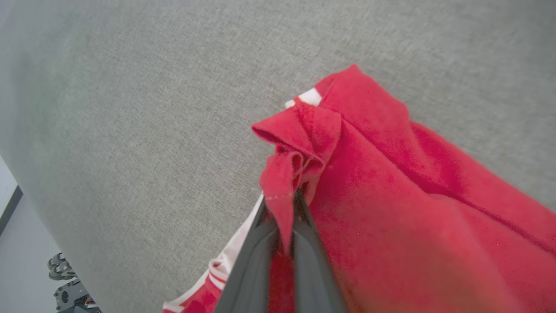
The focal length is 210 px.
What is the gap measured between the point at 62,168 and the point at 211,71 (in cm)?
17.9

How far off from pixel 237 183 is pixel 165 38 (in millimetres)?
133

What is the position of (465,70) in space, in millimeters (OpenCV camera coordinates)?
(99, -45, 108)

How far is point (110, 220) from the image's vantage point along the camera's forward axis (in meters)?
0.168

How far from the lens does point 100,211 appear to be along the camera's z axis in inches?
6.80

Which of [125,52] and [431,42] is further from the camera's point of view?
[125,52]

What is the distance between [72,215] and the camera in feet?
0.621

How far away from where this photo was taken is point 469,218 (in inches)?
3.69

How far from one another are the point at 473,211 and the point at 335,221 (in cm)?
6.1

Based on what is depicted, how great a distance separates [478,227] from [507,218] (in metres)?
0.012

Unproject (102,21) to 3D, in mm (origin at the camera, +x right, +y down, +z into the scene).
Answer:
(-168, -131, 199)

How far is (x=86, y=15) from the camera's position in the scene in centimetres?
21.2

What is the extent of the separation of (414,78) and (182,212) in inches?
6.30

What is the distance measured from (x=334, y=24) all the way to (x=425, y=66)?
0.059 m

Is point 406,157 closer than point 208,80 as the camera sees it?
Yes

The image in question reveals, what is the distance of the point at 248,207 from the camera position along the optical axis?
0.421 ft

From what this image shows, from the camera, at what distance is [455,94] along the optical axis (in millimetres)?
108

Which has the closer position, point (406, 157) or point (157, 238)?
point (406, 157)

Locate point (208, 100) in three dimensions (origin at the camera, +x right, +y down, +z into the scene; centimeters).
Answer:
(-4.6, -3.8, 14.6)

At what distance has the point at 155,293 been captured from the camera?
5.86 inches

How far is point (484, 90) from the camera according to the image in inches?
4.12
